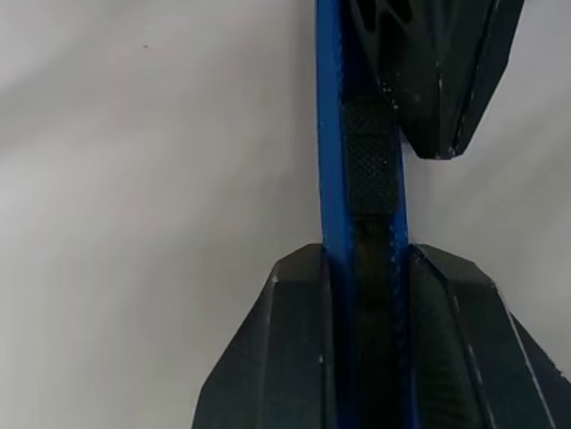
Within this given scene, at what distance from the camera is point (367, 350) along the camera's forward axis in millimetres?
90

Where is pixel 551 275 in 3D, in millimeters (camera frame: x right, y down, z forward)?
(48, 11, 100)

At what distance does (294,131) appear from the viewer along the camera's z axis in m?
0.11

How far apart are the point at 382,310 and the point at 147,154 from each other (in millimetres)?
56

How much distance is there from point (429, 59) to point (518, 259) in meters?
0.04

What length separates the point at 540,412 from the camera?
59 millimetres

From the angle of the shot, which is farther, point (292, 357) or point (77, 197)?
point (77, 197)

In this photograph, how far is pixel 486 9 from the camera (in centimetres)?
7.6

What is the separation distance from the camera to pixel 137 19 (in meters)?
0.13

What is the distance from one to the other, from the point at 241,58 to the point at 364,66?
0.096 ft

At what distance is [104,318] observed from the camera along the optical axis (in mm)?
106

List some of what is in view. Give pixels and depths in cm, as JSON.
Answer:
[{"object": "slim blue pen-shaped cutter", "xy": [360, 312], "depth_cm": 9.1}]

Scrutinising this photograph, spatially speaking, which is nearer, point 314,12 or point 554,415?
point 554,415

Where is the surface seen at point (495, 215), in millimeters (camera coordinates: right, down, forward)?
(38, 0, 104)

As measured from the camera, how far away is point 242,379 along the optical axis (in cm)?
6.7

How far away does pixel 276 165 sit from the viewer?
109 mm

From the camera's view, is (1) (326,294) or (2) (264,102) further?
(2) (264,102)

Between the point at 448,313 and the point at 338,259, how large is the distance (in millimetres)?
27
